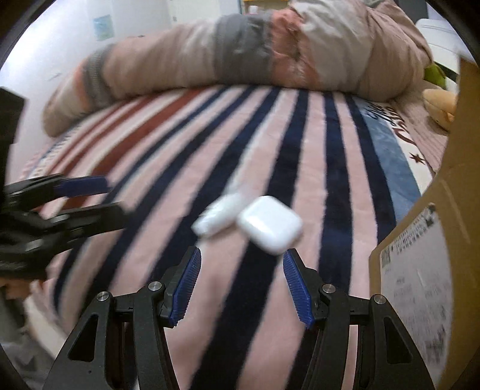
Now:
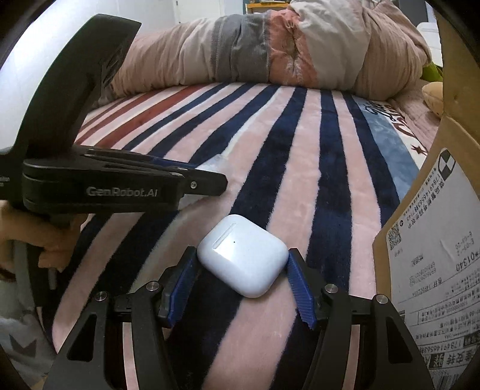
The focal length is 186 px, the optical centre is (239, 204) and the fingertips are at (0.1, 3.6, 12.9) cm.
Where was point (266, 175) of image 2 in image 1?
[279, 195]
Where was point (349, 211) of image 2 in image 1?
[351, 228]
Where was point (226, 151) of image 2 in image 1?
[240, 171]
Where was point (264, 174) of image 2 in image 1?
[276, 194]
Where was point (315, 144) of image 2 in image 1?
[321, 159]
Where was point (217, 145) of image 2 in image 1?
[229, 162]
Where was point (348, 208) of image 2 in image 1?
[349, 225]
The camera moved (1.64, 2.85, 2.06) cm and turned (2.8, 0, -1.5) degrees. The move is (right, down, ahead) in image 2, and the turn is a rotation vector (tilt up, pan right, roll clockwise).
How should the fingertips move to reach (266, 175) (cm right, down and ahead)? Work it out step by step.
Same point in image 1: (279, 195)
Lens distortion: small
Without the rotation = (279, 195) rotated by (-2.8, 0, 1.5) degrees = (279, 205)
Parallax in y = 205 − 175 = 30 px
Pixels from centre = 205 − 204 = 1 px
Depth = (focal length × move down − pixels from centre × move ahead) ÷ parallax = (186 × 2.85 − 1 × 2.06) ÷ 30 = (530.1 − 2.06) ÷ 30 = 528.04 ÷ 30 = 17.6 cm
Right of the camera ≈ 2.6 cm
Down from the camera ≈ -2.9 cm
Offset = (right, down, depth) − fingertips = (2.6, -2.9, 17.6) − (0.1, 3.6, 12.9) = (2.5, -6.5, 4.7) cm
Between the fingers? no
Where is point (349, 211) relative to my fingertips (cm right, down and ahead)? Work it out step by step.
Same point in image 1: (351, 228)
Lens distortion: too large to triangulate
Estimated depth ≈ 13.6 cm
Right of the camera ≈ 9.3 cm
Down from the camera ≈ 0.5 cm
Offset = (right, down, depth) − fingertips = (9.3, 0.5, 13.6) − (0.1, 3.6, 12.9) = (9.2, -3.1, 0.7) cm
Between the fingers? no
